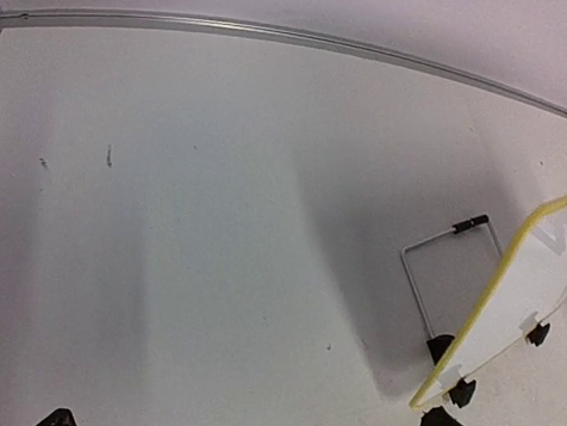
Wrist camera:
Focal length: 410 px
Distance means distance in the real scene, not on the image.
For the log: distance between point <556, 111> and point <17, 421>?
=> 1037 mm
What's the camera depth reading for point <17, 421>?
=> 230 mm
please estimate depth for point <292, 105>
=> 453 mm
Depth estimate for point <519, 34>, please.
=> 584 mm
